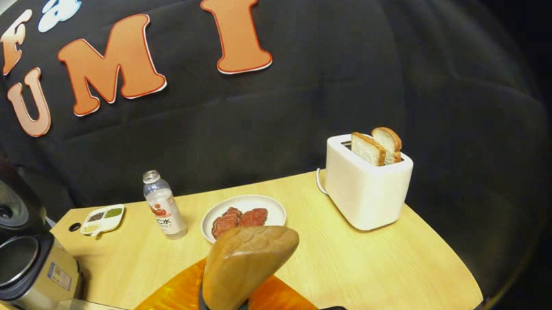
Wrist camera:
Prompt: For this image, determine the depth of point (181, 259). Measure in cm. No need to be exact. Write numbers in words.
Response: thirty-eight centimetres

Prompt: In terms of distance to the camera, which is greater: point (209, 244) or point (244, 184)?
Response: point (244, 184)

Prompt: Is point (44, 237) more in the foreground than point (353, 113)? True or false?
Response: true

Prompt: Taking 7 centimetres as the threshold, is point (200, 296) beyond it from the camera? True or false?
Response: true

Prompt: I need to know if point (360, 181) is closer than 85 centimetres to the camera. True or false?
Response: true

